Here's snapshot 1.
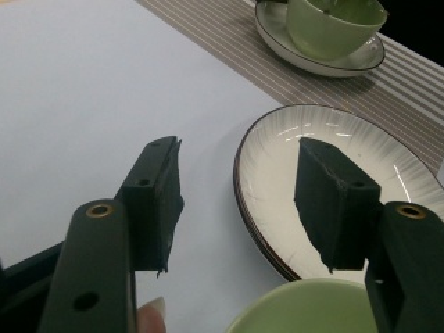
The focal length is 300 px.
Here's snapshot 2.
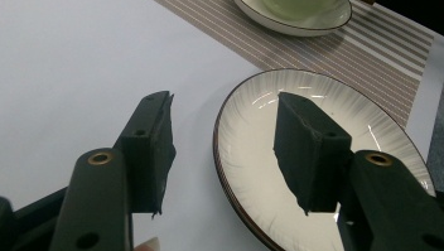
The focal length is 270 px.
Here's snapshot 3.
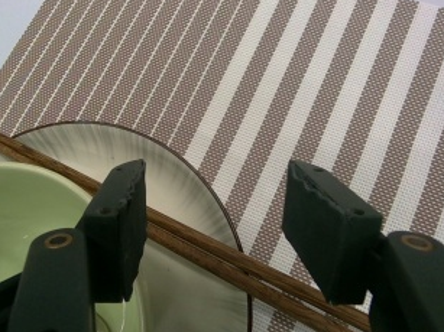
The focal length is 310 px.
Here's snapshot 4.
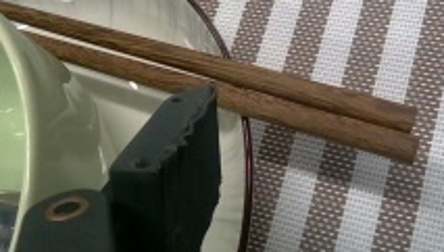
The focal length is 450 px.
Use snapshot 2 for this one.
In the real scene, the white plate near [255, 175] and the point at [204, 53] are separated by 15.9 centimeters, point to point.
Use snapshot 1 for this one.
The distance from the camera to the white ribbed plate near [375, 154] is 28.2 centimeters.
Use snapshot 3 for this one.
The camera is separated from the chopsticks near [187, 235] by 13.7 centimeters.
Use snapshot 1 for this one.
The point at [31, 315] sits 6.1 centimeters from the camera.
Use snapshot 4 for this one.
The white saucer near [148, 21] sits 17.5 centimeters from the camera.
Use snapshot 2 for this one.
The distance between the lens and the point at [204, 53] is 31.2 centimeters.
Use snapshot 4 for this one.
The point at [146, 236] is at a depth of 7.5 centimeters.
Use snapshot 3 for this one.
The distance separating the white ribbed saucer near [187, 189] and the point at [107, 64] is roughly 11.0 centimeters.
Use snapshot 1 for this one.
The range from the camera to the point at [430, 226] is 6.8 centimeters.
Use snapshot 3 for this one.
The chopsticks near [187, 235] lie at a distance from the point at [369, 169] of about 10.9 centimeters.
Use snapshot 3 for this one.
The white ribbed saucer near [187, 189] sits 15.9 centimeters from the camera.
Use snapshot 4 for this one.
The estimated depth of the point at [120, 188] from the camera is 7.4 centimeters.
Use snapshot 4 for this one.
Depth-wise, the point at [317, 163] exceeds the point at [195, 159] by 6.8 centimeters.
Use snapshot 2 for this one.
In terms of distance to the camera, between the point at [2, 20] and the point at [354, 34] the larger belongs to the point at [354, 34].
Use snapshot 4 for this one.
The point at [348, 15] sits 15.9 centimeters from the camera.
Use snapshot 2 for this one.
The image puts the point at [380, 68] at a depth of 37.3 centimeters.
